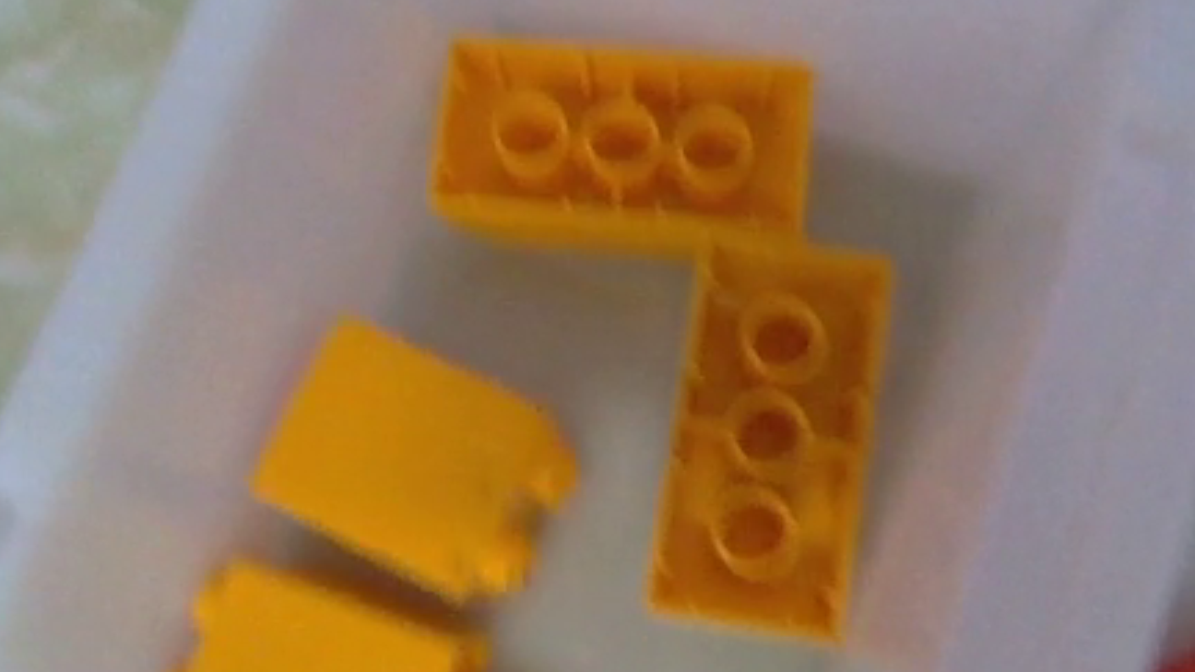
Operator: Going left to right through the image, is the orange-yellow lego at (x=764, y=496) the first of the yellow brick at (x=565, y=145) and the orange-yellow lego at (x=764, y=496) you would count?
[a] no
[b] yes
Robot: a
Operator: Which side of the photo, bottom or top, should a crop start from so that the orange-yellow lego at (x=764, y=496) disappears before the yellow brick at (x=565, y=145)?
[a] bottom
[b] top
Robot: a
Operator: A graduated filter darkens the photo progressively toward its bottom edge. Which of the yellow brick at (x=565, y=145) or the orange-yellow lego at (x=764, y=496) gets darkened more?
[a] the orange-yellow lego
[b] the yellow brick
Robot: a
Operator: Once the image is turned upside down by a half-turn rotation, is the yellow brick at (x=565, y=145) on the left or right of the orange-yellow lego at (x=764, y=496)?
[a] right
[b] left
Robot: a
